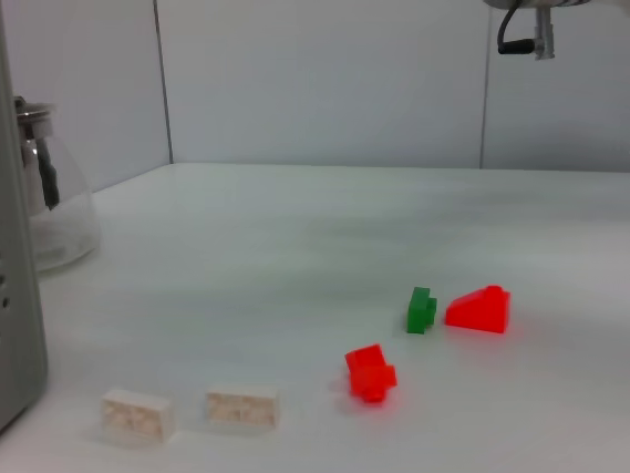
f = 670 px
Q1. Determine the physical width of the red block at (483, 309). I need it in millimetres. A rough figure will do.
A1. A grasp on the red block at (483, 309) requires a jaw opening of about 22 mm.

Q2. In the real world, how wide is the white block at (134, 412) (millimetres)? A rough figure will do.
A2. The real-world width of the white block at (134, 412) is close to 16 mm.

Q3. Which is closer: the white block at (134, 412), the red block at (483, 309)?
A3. Weighing the white block at (134, 412) against the red block at (483, 309) for camera distance, the nearer is the white block.

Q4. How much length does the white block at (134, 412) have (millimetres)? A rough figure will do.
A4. Lengthwise, the white block at (134, 412) comes in at around 33 mm.

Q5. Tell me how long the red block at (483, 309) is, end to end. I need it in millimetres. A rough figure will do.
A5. The longest side of the red block at (483, 309) is approximately 30 mm.

